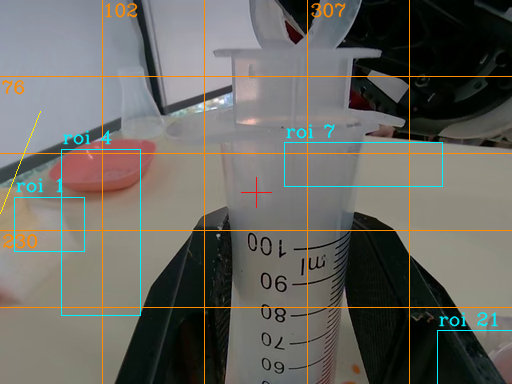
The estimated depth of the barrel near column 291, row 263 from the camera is 76 millimeters.
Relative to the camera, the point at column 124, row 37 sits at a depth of 777 millimeters.
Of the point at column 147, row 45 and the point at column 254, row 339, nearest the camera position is the point at column 254, row 339.
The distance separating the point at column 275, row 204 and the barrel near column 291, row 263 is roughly 15 millimeters.
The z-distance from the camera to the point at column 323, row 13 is 67 millimeters.
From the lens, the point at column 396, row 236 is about 73 millimeters away.
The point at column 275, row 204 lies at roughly 73 millimeters from the camera.
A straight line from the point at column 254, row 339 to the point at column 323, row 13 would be 85 millimeters long.
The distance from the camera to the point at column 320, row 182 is 72 millimeters.
